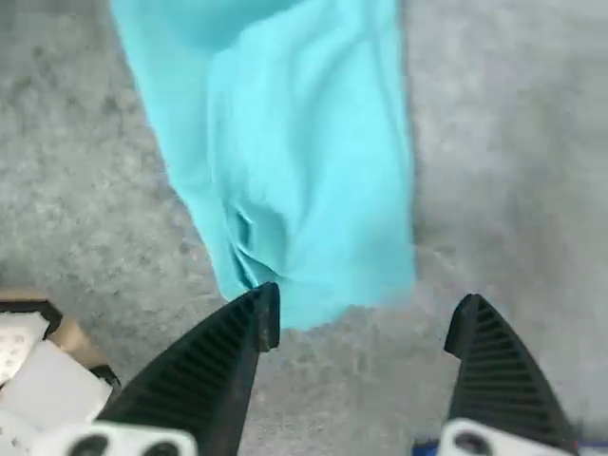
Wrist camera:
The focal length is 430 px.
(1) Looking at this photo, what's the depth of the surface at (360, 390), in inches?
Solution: Somewhere near 11.2 inches.
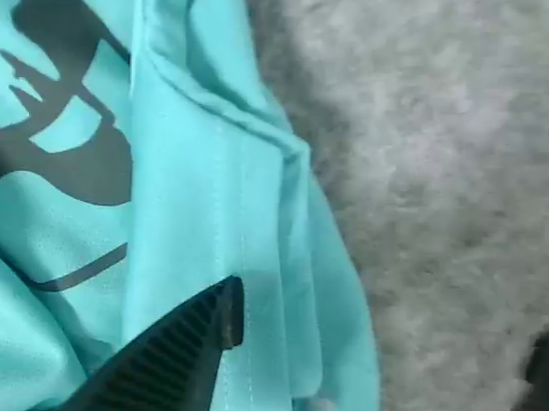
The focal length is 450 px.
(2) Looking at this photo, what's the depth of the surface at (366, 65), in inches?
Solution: Somewhere near 5.4 inches.
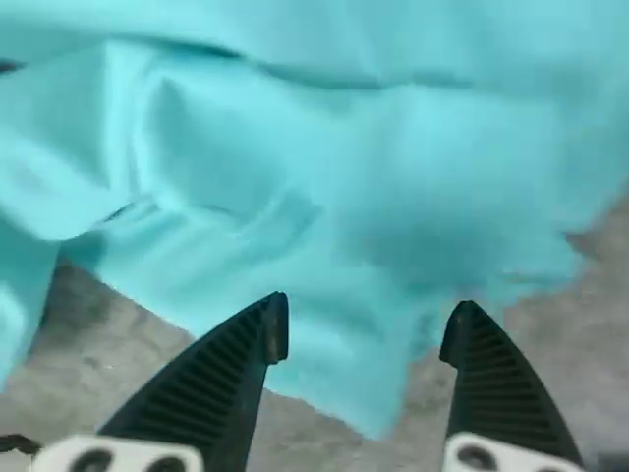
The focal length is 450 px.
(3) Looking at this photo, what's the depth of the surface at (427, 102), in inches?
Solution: Somewhere near 5.4 inches.
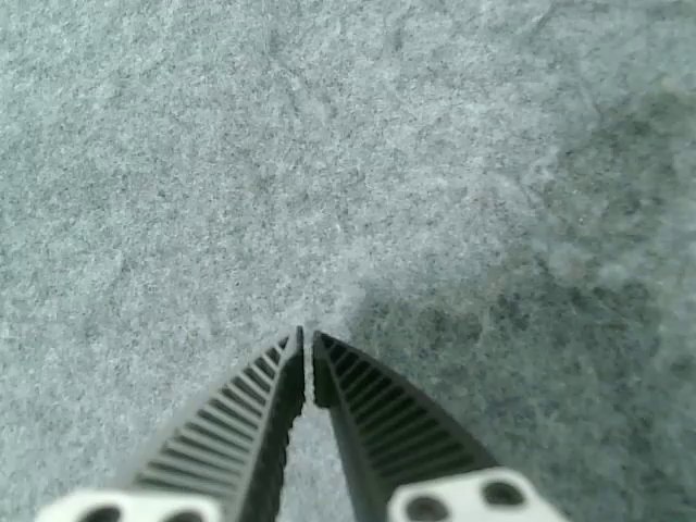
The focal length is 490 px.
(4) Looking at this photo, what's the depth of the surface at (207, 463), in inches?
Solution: Somewhere near 3.3 inches.
